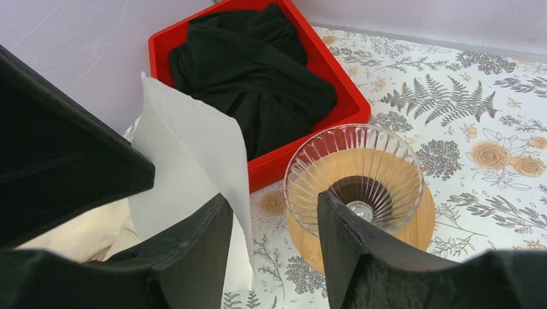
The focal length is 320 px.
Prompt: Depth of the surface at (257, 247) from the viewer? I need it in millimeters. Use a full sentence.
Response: The z-distance from the camera to the surface at (257, 247) is 424 mm.

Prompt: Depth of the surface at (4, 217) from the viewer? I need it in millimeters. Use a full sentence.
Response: The z-distance from the camera to the surface at (4, 217) is 96 mm.

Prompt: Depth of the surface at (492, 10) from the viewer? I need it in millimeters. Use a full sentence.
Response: The z-distance from the camera to the surface at (492, 10) is 460 mm.

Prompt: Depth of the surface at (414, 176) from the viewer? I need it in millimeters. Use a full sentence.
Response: The z-distance from the camera to the surface at (414, 176) is 260 mm.

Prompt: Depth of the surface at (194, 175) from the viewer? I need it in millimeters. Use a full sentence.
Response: The z-distance from the camera to the surface at (194, 175) is 139 mm.

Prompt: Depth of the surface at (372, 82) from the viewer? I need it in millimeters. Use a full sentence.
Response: The z-distance from the camera to the surface at (372, 82) is 525 mm.

